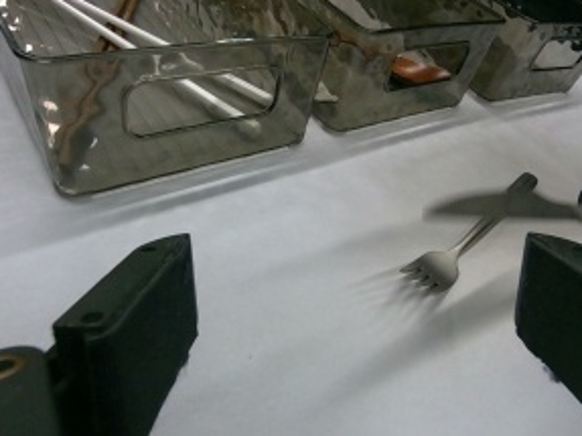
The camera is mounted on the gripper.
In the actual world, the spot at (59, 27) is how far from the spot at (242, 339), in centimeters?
27.7 cm
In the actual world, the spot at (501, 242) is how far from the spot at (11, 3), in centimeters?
38.7 cm
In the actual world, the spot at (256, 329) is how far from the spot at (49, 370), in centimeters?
13.8 cm
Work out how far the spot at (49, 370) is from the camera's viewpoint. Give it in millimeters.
64 mm
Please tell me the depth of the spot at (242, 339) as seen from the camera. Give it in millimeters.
193 mm
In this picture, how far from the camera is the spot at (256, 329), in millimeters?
197 mm
